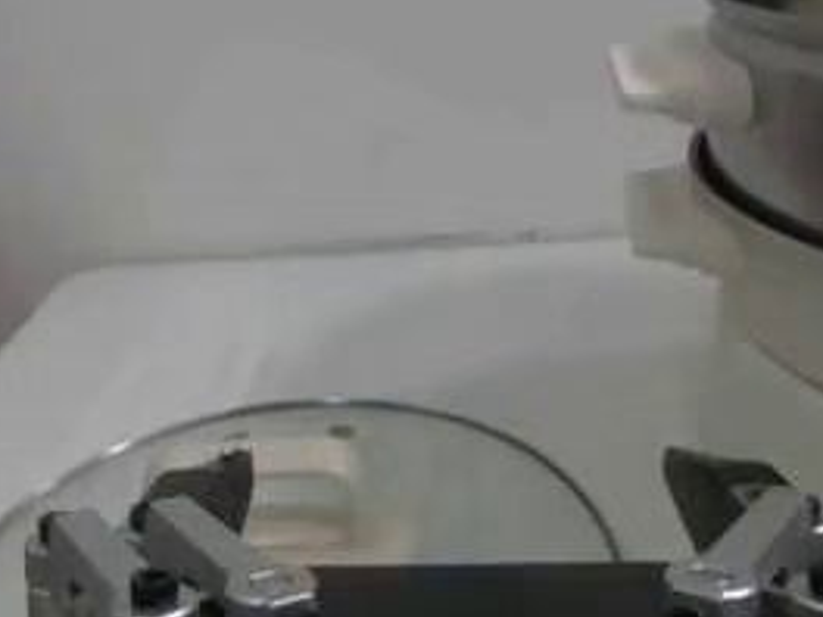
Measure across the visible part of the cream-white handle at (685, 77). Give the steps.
Actual span ≈ 4.9 cm
Edges: (612, 77), (749, 77)
Apparent span = 749 − 612 = 137 px
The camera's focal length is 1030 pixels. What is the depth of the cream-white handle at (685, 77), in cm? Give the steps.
Distance = focal length × actual span ÷ apparent span = 1030 × 4.9 ÷ 137 = 36.8 cm
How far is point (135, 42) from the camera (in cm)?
71.9
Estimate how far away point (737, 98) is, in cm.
35.8
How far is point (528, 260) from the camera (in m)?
0.723
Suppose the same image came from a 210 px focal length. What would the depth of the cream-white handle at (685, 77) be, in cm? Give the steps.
Distance = focal length × actual span ÷ apparent span = 210 × 4.9 ÷ 137 = 7.5 cm
